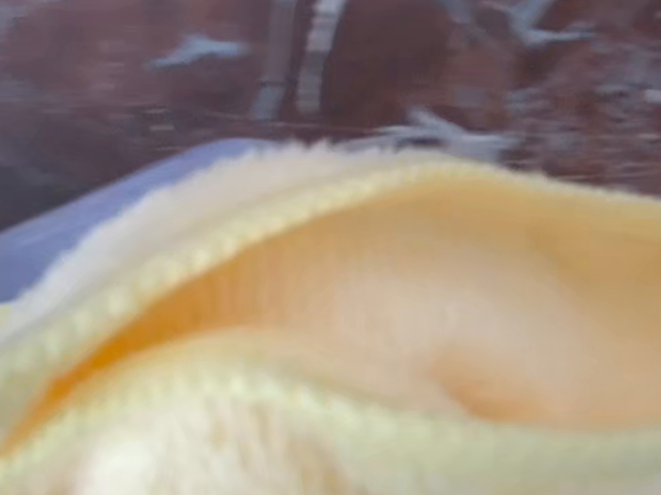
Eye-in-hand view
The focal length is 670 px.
### From where this photo was taken, how far away is the surface at (72, 14)?
15.6 centimetres, roughly.

### Find the depth of the surface at (611, 93).
13.7 centimetres, roughly.

### Depth reading at the surface at (437, 120)?
About 14.5 centimetres.

### Could you estimate how far the surface at (108, 34) is from the camera?
About 15.5 centimetres.

### What's the depth to the surface at (266, 72)?
Somewhere near 15.0 centimetres.

